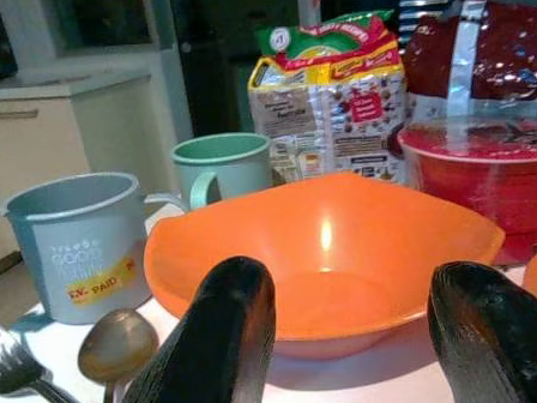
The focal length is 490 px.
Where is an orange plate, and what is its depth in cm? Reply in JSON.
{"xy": [350, 245], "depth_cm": 32.2}
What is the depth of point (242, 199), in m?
0.333
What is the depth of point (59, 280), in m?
0.287
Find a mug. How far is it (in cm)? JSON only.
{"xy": [219, 167], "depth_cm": 35.0}
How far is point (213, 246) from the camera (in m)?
0.308
